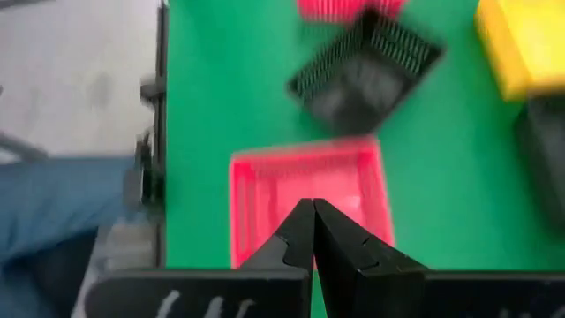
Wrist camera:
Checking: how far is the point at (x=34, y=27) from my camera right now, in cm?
That's 173.3 cm.
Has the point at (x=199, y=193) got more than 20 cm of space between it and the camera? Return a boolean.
True
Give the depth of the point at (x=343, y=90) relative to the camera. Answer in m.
Around 0.361 m.
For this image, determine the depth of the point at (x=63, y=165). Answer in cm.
56.3 cm.
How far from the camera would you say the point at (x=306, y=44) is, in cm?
Close to 38.8 cm.
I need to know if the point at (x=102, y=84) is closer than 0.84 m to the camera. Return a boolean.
False
